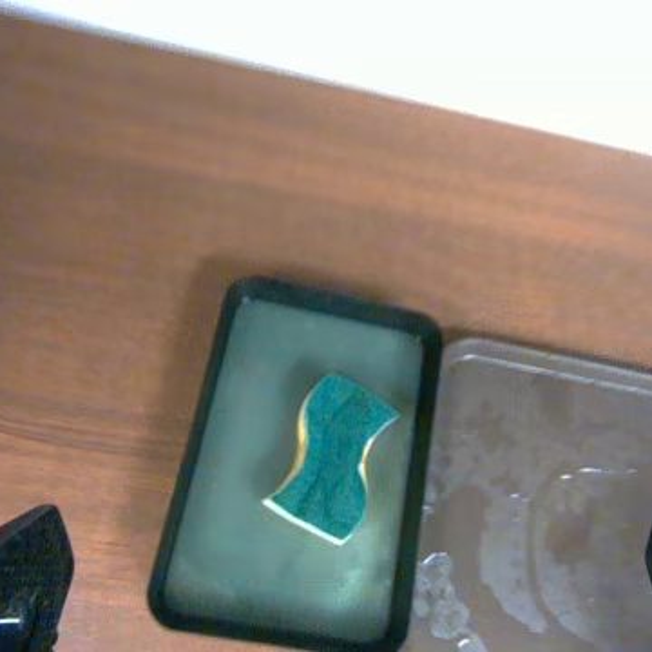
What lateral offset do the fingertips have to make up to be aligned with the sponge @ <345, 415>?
1.5 centimeters to the left
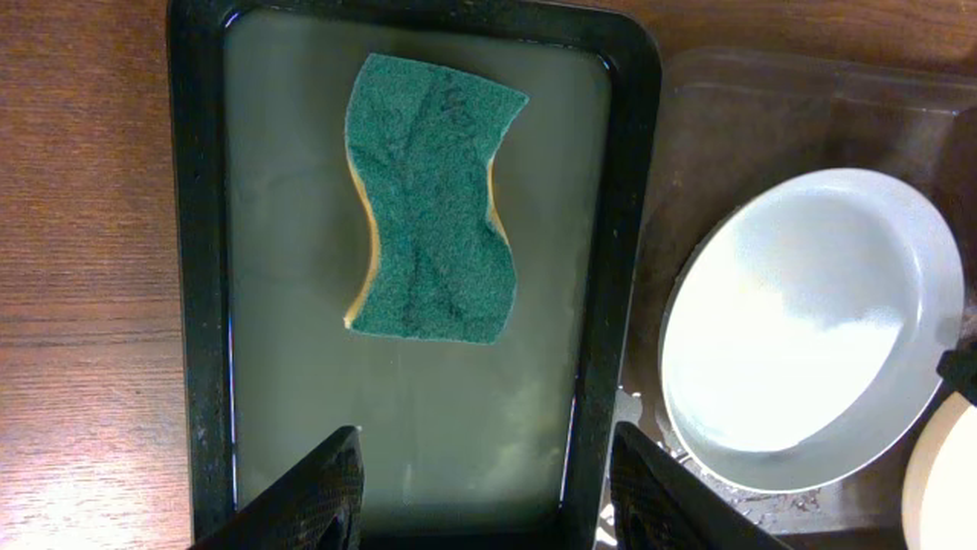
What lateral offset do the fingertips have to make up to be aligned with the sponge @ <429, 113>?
2.4 centimeters to the left
